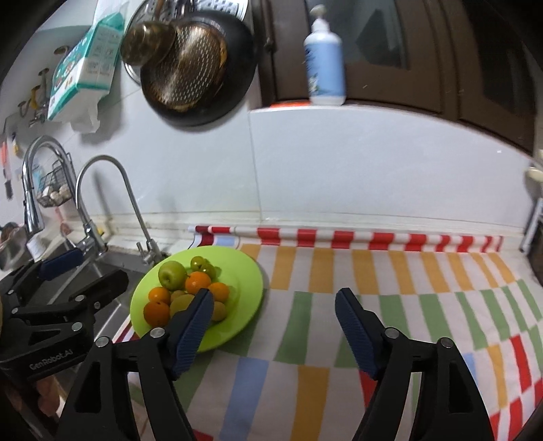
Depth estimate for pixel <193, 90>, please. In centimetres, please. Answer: I'd say 25.0 centimeters.
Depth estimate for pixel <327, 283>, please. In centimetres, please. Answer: I'd say 31.0 centimeters.
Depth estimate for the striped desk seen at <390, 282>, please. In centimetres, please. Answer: I'd say 29.1 centimeters.
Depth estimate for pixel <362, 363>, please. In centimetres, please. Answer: I'd say 6.9 centimeters.
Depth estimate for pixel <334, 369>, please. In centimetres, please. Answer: I'd say 19.3 centimeters.
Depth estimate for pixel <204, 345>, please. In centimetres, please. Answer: I'd say 21.7 centimeters.
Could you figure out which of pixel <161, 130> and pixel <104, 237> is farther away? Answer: I think pixel <104, 237>.
